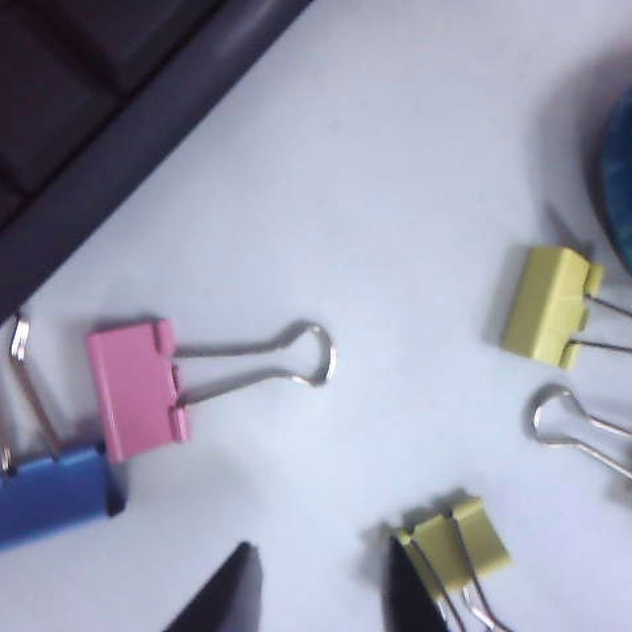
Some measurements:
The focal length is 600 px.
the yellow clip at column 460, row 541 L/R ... right
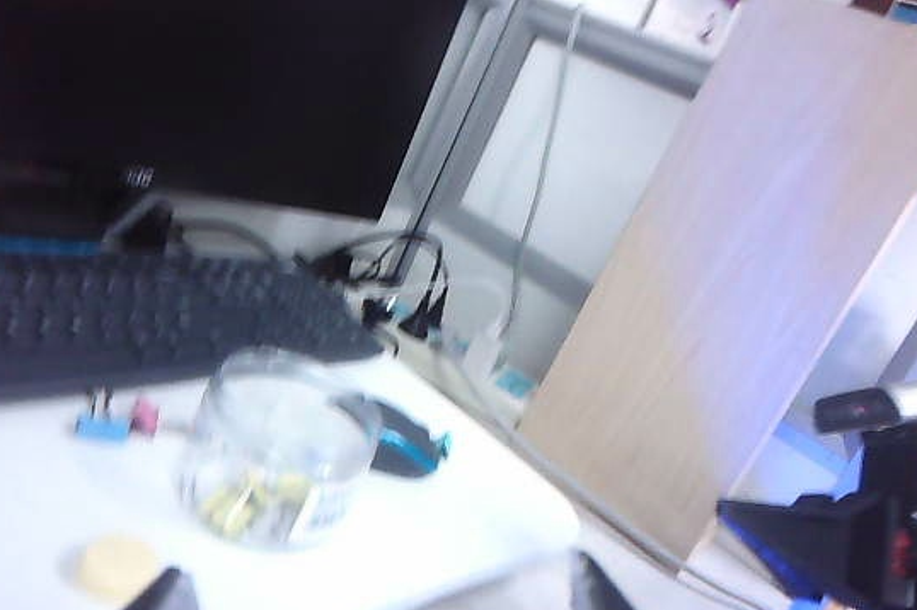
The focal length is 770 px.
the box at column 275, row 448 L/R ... left
